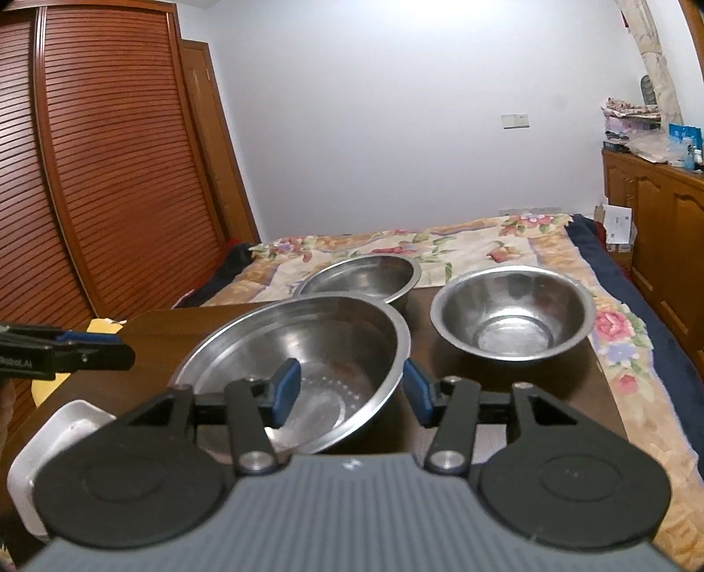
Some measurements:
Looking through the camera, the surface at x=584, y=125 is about 1.4m away.
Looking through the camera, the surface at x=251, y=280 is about 1.2m away.
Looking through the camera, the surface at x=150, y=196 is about 1.0m away.
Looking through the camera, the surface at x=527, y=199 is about 1.8m away.
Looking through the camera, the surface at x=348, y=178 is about 2.0m away.
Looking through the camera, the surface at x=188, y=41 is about 1.6m away.
